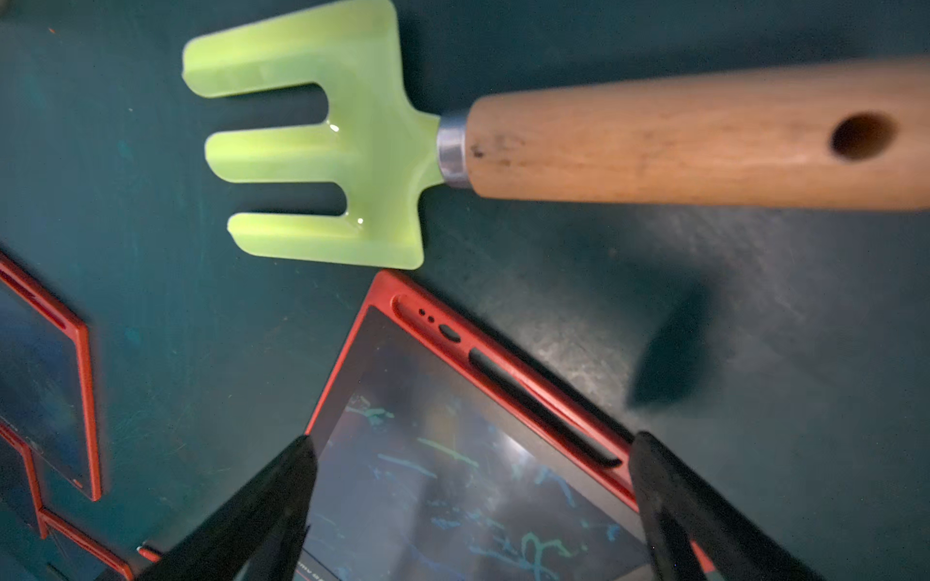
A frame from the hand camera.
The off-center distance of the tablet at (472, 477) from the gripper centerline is 0.002 metres to the right.
